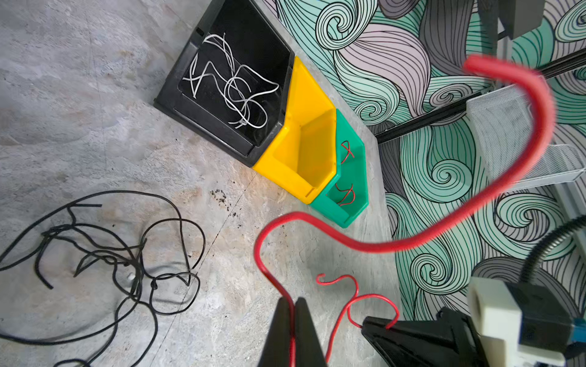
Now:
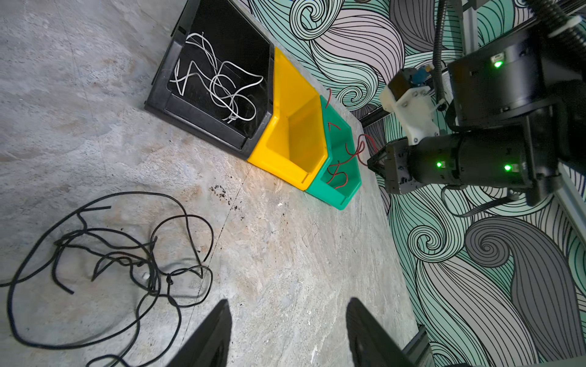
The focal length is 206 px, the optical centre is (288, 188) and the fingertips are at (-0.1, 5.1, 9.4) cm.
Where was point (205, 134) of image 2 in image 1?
[211, 137]
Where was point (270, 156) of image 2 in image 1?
[276, 166]
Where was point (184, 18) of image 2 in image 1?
[205, 18]
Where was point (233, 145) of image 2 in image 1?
[239, 151]
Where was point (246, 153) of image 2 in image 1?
[251, 161]
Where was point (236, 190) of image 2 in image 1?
[237, 196]
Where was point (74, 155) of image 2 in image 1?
[76, 145]
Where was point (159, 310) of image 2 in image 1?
[139, 313]
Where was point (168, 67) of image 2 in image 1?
[181, 67]
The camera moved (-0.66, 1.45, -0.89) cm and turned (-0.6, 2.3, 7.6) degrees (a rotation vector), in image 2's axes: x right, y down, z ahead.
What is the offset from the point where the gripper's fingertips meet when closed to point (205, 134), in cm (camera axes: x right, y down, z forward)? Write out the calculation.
Same point in image 1: (211, 137)
Lens distortion: small
Corrected for the turn = (211, 137) rotated by (0.6, -2.3, -7.6) degrees = (195, 145)
Disparity in y = 145 − 134 = 11 px
Pixels from centre = 145 − 188 = -43 px
Depth = (focal length × move down − pixels from centre × move ahead) ÷ disparity = (206 × 1.45 − (-43) × (-0.89)) ÷ 11 = (298.7 − 38.27) ÷ 11 = 260.43 ÷ 11 = 23.7 cm
Right of the camera ≈ -9.6 cm
Down from the camera ≈ -5.9 cm
Offset = (right, down, depth) − fingertips = (-9.6, -5.9, 23.7) − (-0.1, 5.1, 9.4) = (-9.5, -11.0, 14.3) cm
Would closing now pinch that exact spot? no
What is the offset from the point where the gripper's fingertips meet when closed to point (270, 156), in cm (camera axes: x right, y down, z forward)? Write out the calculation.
Same point in image 1: (276, 166)
Lens distortion: small, but non-square pixels can throw off triangulation
Depth by eye ≈ 28.9 cm
Right of the camera ≈ -2.5 cm
Down from the camera ≈ -4.2 cm
Offset = (right, down, depth) − fingertips = (-2.5, -4.2, 28.9) − (-0.1, 5.1, 9.4) = (-2.4, -9.3, 19.5) cm
Would closing now pinch that exact spot? no
